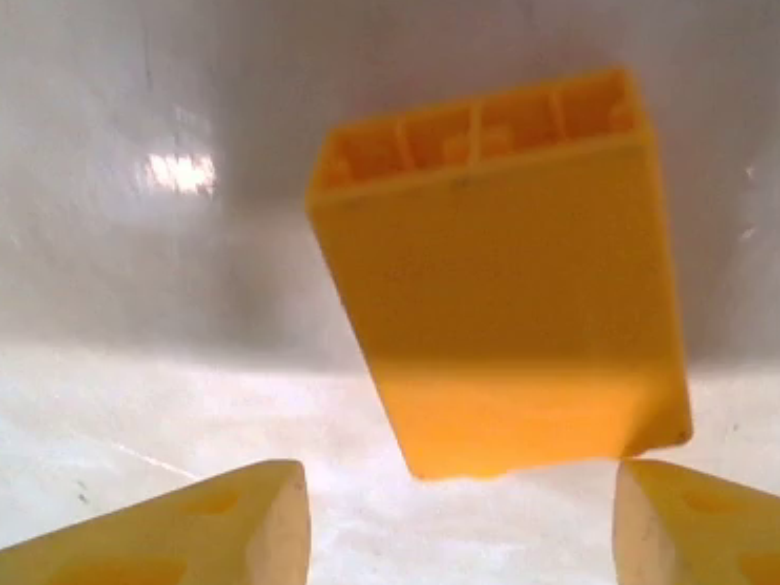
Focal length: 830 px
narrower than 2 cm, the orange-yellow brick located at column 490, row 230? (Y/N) N
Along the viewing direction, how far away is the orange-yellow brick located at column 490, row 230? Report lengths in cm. roughly 7.5 cm
